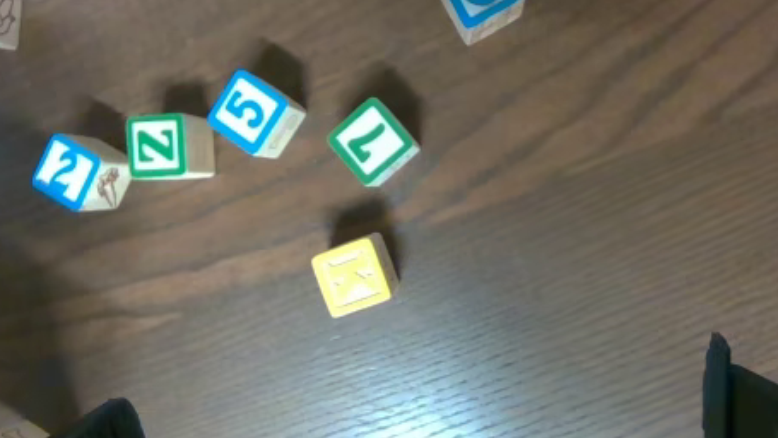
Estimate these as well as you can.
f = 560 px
The image puts the green-lettered block at (371, 142) at a depth of 251 mm.
The span of the green-lettered block at (371, 142) from edge to edge is 30 mm.
